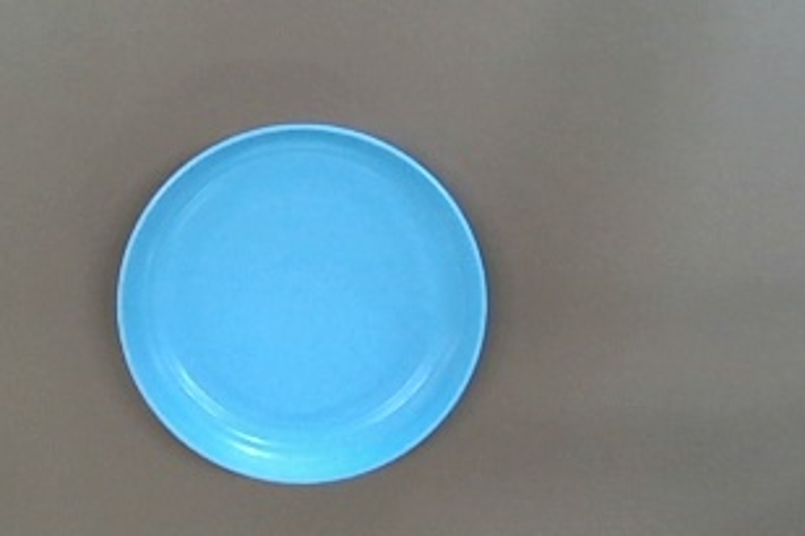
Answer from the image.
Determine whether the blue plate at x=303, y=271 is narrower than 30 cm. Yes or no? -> yes
